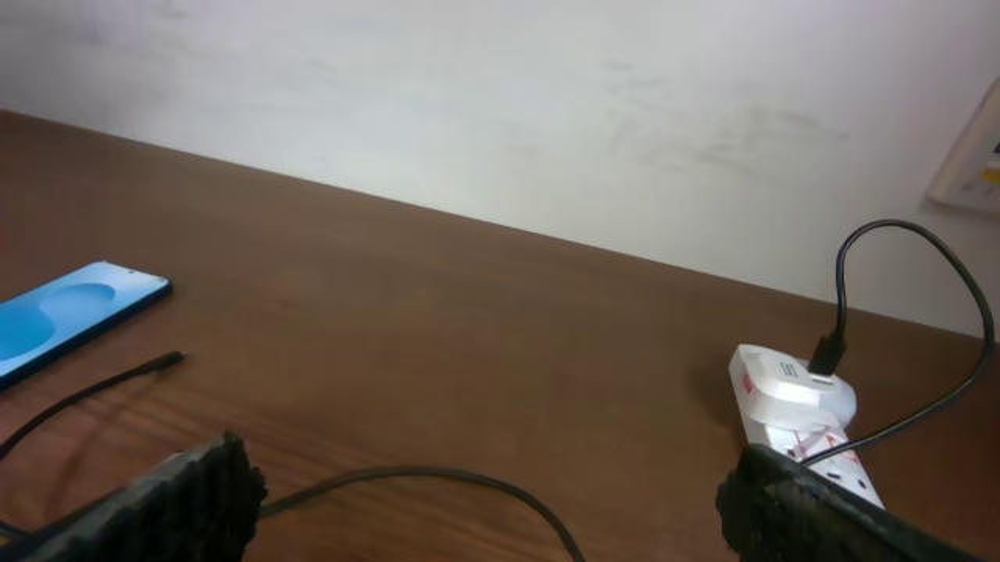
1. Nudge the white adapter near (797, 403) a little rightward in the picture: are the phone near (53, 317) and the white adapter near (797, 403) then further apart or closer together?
further apart
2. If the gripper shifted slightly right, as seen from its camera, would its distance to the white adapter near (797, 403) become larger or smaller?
smaller
